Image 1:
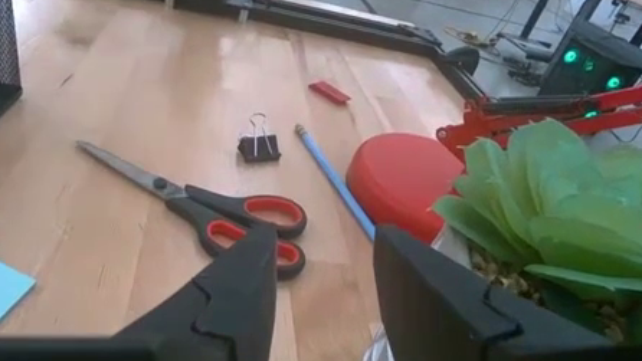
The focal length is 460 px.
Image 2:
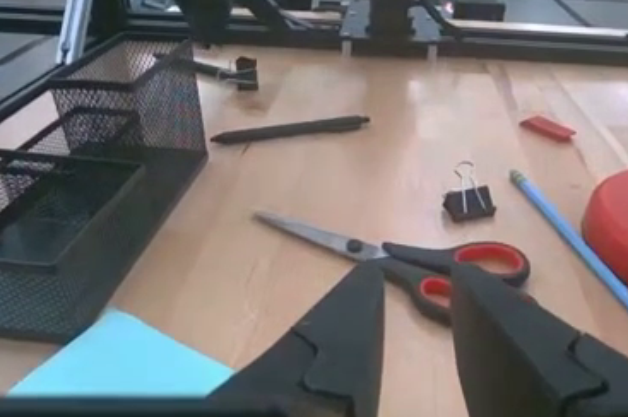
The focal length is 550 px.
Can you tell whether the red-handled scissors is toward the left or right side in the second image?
Right.
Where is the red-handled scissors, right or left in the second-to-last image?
Left.
